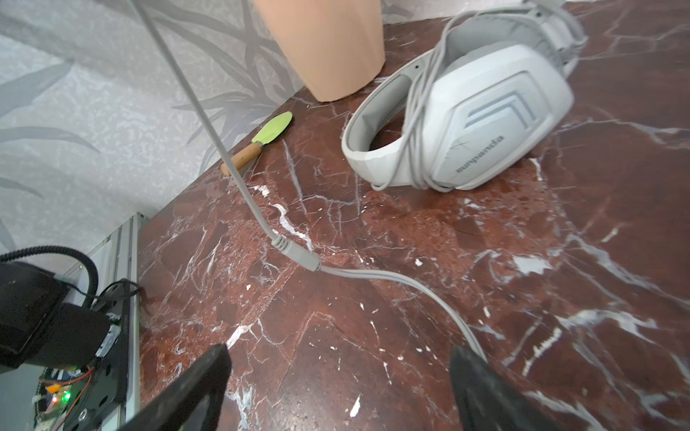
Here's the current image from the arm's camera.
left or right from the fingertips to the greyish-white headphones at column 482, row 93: right
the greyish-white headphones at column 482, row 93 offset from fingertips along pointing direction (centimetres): 12.1
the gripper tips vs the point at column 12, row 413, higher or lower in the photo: higher
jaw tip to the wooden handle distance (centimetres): 41.3
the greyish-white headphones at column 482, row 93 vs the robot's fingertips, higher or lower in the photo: higher
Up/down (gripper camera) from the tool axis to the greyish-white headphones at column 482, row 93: up
